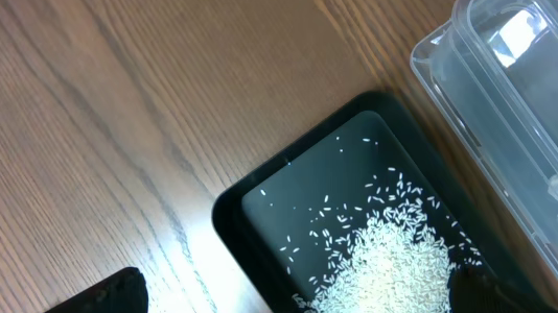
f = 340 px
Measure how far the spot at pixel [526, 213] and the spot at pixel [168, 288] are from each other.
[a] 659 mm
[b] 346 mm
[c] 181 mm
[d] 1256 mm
[b]
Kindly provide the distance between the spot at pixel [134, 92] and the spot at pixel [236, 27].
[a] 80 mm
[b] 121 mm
[b]
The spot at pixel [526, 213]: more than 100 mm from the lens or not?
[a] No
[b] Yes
[b]
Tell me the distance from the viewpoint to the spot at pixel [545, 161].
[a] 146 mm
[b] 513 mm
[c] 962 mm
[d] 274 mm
[d]
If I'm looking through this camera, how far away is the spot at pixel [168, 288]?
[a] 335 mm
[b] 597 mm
[a]
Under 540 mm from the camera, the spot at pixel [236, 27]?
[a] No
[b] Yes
[b]
